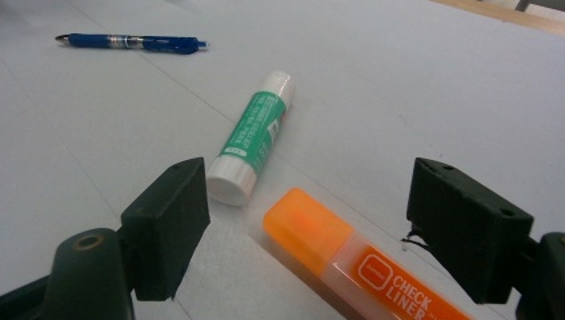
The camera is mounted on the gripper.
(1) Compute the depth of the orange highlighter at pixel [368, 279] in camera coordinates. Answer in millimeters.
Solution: about 117 millimeters
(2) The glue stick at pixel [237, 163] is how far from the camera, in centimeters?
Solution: about 14.9 centimeters
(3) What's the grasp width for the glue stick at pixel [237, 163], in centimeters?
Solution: about 2.3 centimeters
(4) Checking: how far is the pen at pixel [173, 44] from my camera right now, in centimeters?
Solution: about 26.3 centimeters
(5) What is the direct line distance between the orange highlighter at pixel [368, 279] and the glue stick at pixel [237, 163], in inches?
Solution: about 3.2 inches
